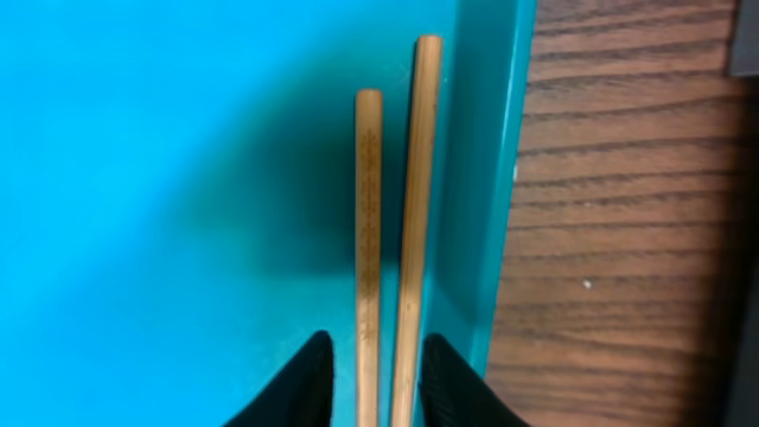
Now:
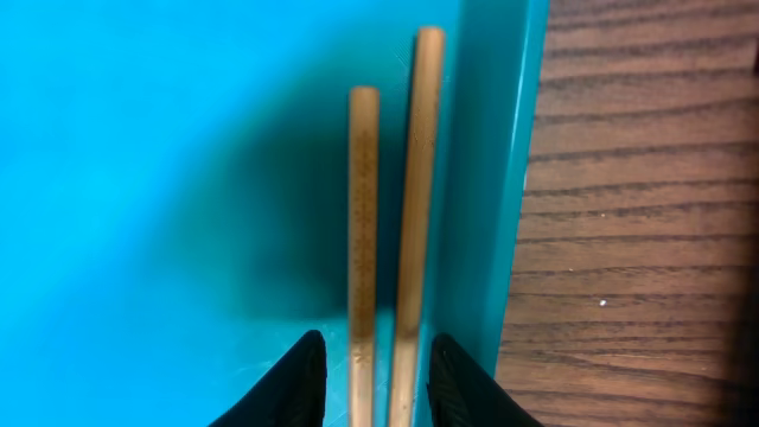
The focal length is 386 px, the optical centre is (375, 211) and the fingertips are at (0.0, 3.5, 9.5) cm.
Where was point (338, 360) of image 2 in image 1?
[347, 336]
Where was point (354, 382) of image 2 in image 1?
[360, 358]
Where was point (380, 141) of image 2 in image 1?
[383, 138]
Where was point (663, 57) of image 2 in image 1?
[641, 60]
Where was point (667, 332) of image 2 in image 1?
[645, 311]
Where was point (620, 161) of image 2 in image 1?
[603, 155]
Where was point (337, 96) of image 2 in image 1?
[340, 95]
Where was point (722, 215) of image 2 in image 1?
[695, 203]
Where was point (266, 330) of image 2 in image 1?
[280, 309]
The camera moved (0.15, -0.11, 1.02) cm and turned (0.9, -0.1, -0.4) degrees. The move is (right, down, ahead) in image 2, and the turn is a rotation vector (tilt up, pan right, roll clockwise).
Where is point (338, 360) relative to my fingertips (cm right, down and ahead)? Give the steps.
In image 1: (347, 336)
Lens distortion: small, but there's too little parallax to triangulate reliably
Depth by eye ≈ 11.3 cm
Right of the camera = (x - centre x) · depth / focal length = (338 - 375) · 11.3 / 386 = -1.1 cm
Down from the camera = (y - centre y) · depth / focal length = (360 - 211) · 11.3 / 386 = 4.4 cm
From the fingertips = (right, down, depth) - fingertips = (-1.1, 4.4, 11.3) - (0.0, 3.5, 9.5) = (-1.1, 0.9, 1.8) cm
Would closing now pinch that exact spot? maybe
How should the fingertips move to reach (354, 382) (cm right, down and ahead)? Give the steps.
In image 1: (360, 358)
Lens distortion: small
Without the rotation = (360, 358) rotated by (-0.9, 0.1, 0.4) degrees = (360, 365)
Shift in y = 365 - 382 = -17 px
Pixels from centre = 365 - 211 = 154 px
Depth = (focal length · move down - pixels from centre · move ahead) / shift = (386 · (-0.11) - 154 · 1.02) / (-17) = (-42.46 - 157.08) / (-17) = -199.54 / (-17) = 11.7 cm
Right of the camera = (x - centre x) · depth / focal length = (354 - 375) · 11.7 / 386 = -0.6 cm
Down from the camera = (y - centre y) · depth / focal length = (382 - 211) · 11.7 / 386 = 5.2 cm
From the fingertips = (right, down, depth) - fingertips = (-0.6, 5.2, 11.7) - (0.0, 3.5, 9.5) = (-0.6, 1.7, 2.2) cm
Would closing now pinch that exact spot? no
